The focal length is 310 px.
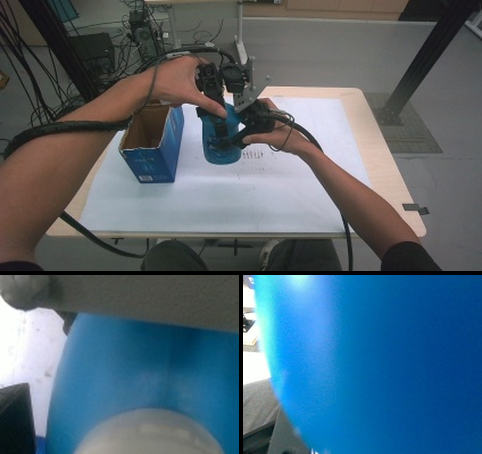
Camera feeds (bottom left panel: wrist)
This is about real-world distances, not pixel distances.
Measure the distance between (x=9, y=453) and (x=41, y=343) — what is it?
268mm

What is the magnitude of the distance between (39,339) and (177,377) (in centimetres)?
29.2

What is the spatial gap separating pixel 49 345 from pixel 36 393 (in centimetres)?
6.1

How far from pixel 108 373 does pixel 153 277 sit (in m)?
0.05

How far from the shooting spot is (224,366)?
0.10 meters

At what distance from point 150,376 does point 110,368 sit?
1.3 centimetres

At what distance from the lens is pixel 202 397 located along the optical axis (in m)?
0.09

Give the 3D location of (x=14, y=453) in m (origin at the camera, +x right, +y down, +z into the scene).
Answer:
(-0.035, 0.030, 0.107)

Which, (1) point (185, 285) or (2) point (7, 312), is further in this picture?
(2) point (7, 312)

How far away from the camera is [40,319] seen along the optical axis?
356 millimetres

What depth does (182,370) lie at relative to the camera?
0.09 m

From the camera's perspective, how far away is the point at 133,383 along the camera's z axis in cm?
9.1

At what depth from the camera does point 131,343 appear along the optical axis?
9.5 cm

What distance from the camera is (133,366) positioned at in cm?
9.3

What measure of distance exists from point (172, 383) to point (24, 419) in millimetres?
58

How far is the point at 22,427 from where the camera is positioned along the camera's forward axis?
0.11 metres

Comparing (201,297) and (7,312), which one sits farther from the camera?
(7,312)

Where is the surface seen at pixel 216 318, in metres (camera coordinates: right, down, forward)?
(0.017, -0.008, 0.054)

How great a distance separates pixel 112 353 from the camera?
0.10m

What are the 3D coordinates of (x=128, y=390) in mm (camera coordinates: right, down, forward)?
(3, 8, 91)
